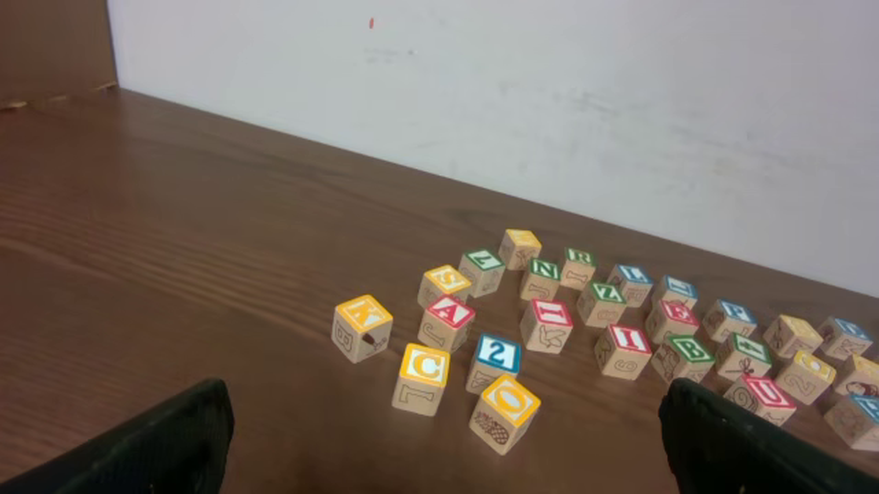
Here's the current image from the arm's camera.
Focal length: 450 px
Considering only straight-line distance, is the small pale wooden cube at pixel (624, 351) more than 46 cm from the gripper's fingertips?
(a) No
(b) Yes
a
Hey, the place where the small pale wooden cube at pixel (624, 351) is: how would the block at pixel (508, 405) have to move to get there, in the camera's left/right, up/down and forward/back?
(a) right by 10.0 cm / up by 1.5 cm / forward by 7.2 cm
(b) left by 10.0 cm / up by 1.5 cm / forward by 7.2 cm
a
